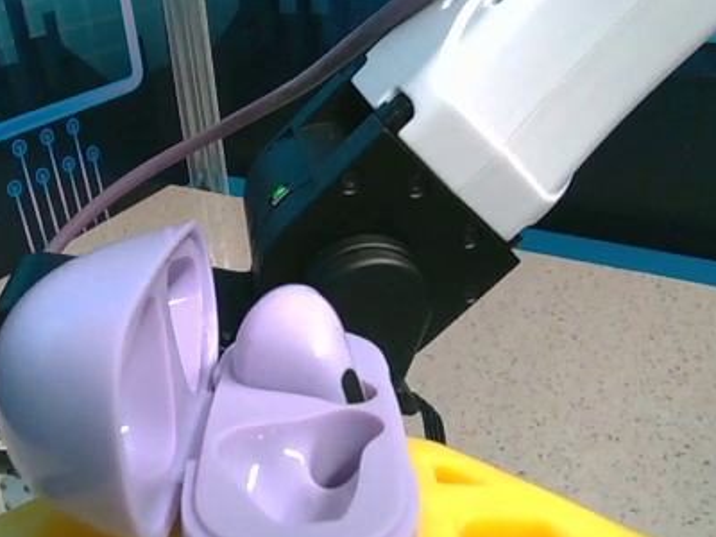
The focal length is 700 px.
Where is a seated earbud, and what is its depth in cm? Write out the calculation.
Location: (290, 349)
Edges: (240, 329), (348, 349)
Span in the image = √((348 − 240)² + (349 − 329)²) = 110 px
Physical span ≈ 1.2 cm
Distance from the camera = focal length × physical span ÷ span in the image = 700 × 1.2 ÷ 110 = 7.6 cm
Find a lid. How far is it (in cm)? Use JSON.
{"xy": [108, 346], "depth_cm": 5.6}
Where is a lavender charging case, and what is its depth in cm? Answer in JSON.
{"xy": [127, 426], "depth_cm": 5.7}
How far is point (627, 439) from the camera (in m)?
0.457
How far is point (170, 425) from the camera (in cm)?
6.5
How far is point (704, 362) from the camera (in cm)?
51.8
